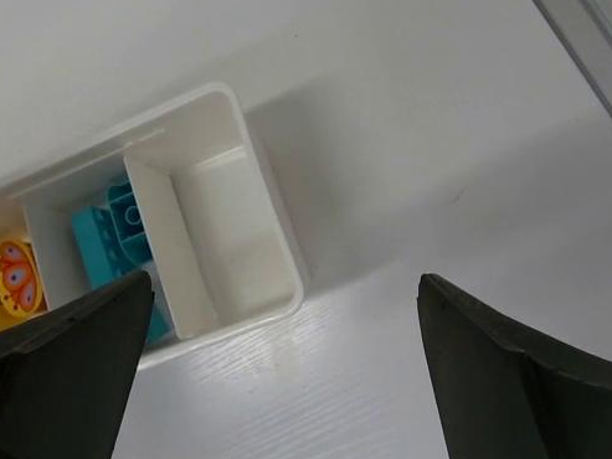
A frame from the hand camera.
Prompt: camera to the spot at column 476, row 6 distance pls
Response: 13.5 in

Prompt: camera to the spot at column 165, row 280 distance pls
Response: 12.1 in

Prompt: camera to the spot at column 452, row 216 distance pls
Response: 13.3 in

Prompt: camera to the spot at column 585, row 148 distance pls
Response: 12.7 in

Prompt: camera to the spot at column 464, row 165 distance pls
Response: 13.3 in

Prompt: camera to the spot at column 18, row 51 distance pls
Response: 16.7 in

